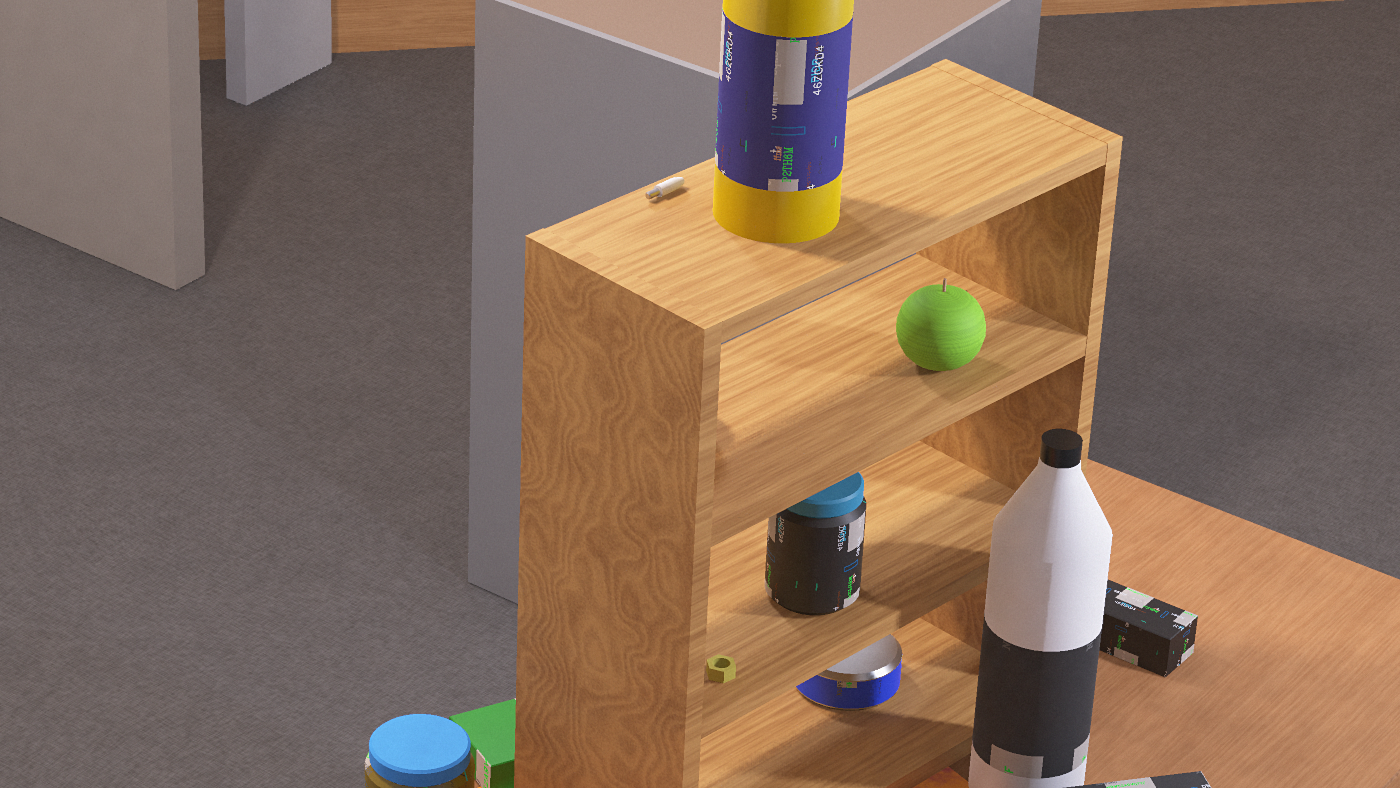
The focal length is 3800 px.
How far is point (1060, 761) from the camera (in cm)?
284.7
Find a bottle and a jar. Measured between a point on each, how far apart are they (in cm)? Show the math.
Bottle: pixel (1041, 627), depth ≈ 278.1 cm
Jar: pixel (419, 754), depth ≈ 271.6 cm
Offset in the image plane ≈ 45.9 cm
Depth offset = 278.1 - 271.6 = 6.5 cm
Distance = √(offset in the image plane² + depth offset²) = √(45.9² + 6.5²) = 46.4 cm
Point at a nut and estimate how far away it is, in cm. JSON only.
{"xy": [721, 668], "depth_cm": 269.8}
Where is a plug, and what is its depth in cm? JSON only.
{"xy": [665, 187], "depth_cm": 264.5}
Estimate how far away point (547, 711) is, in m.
2.760
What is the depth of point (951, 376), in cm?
277.0
